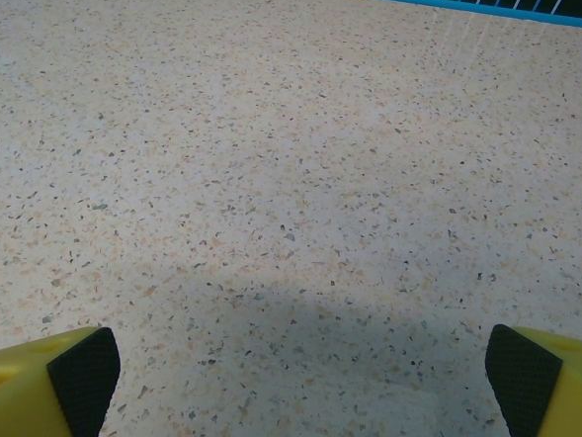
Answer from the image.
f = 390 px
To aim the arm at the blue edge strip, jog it 20.5 cm right and 7.4 cm up.
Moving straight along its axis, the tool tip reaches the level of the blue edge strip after 33.6 cm.
